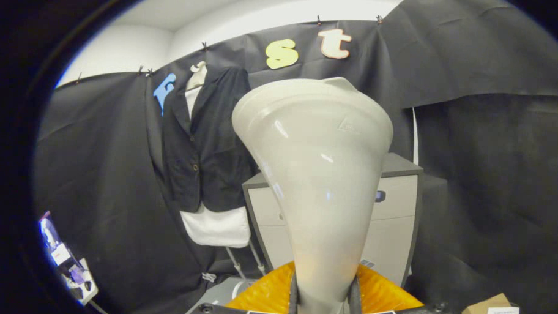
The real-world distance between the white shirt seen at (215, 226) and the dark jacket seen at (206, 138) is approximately 39.5 cm.
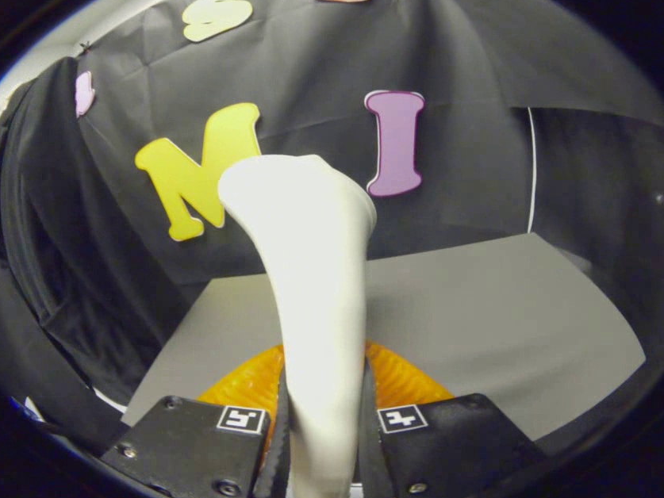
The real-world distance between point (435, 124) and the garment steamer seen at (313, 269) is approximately 58.3 cm.
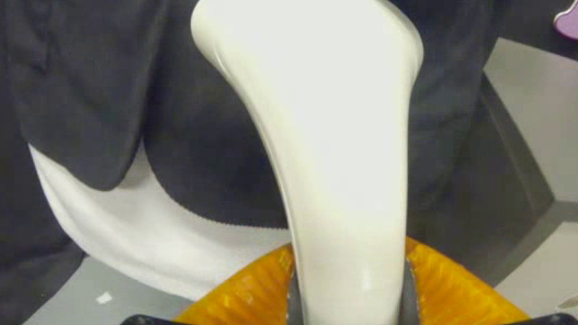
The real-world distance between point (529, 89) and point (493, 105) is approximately 5.7 cm.
